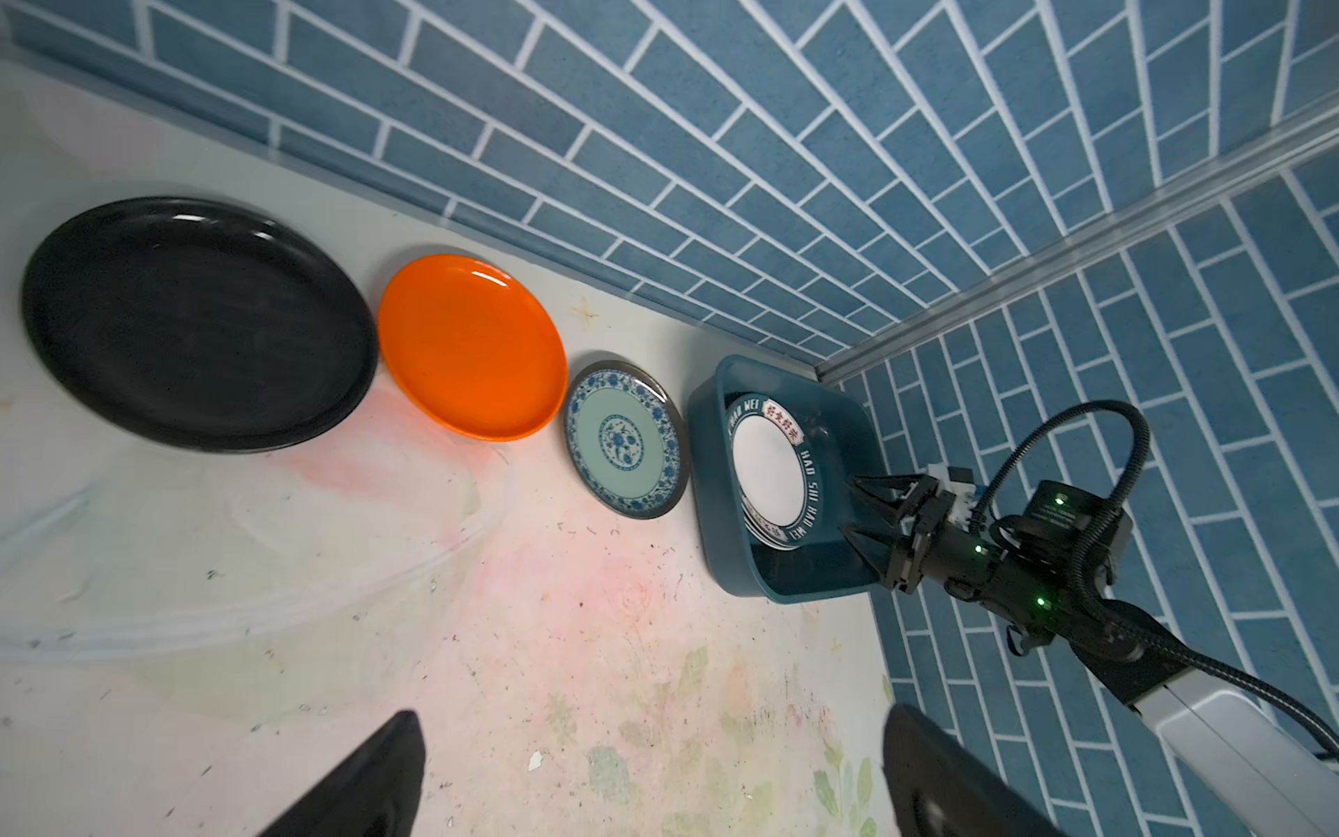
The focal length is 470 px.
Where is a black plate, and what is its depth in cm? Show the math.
Location: (196, 326)
Edge pixels: (164, 444), (233, 204)
Apparent size = sqrt((233 - 164)^2 + (444 - 204)^2) = 250 px
Actual size: about 14.4 cm
Distance from the camera = focal length * actual size / apparent size = 470 * 14.4 / 250 = 27.1 cm
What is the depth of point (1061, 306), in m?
0.601
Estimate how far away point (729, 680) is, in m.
0.469
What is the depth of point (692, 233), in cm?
48.8
